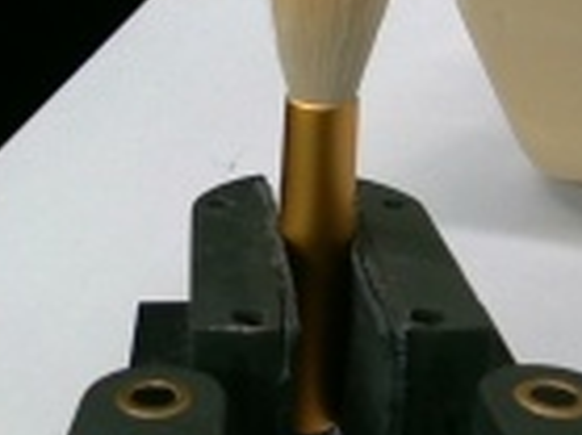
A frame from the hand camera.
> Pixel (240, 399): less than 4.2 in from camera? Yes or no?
Yes
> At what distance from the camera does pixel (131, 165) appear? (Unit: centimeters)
It's roughly 41.9 cm from the lens.
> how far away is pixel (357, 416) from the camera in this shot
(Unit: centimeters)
Maybe 9.0 cm.
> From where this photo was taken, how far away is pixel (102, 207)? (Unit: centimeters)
It's roughly 40.3 cm from the lens.
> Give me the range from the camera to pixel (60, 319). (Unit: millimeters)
Pixel (60, 319) sits about 355 mm away.
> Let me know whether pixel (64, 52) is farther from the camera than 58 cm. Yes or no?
Yes
